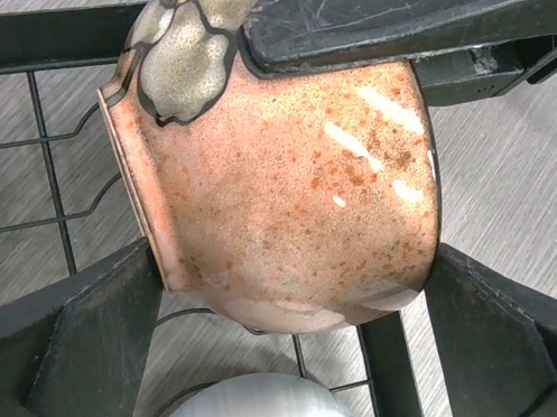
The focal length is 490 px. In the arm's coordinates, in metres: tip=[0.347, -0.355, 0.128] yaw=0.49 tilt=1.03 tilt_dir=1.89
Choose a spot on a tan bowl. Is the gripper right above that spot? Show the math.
Tan bowl: at (296, 187)
Where the gripper would land: (291, 247)
Gap right in the image ≈ -0.009 m
Gap up in the image ≈ 0.013 m
Image right, in the arm's axes = (cos(yaw), sin(yaw)) = (cos(0.49), sin(0.49)) = (0.882, 0.471)
Image up, in the arm's axes = (-sin(yaw), cos(yaw)) = (-0.471, 0.882)
Move = gap right · image right + gap up · image up = -0.009 · (0.882, 0.471) + 0.013 · (-0.471, 0.882) = (-0.014, 0.007) m
Target = tip + move = (0.347, -0.355) + (-0.014, 0.007) = (0.333, -0.348) m
Distance to move = √((-0.014)² + 0.007²) = 0.016 m
Lined up (within 0.02 m)? 0.016 < 0.02, so yes
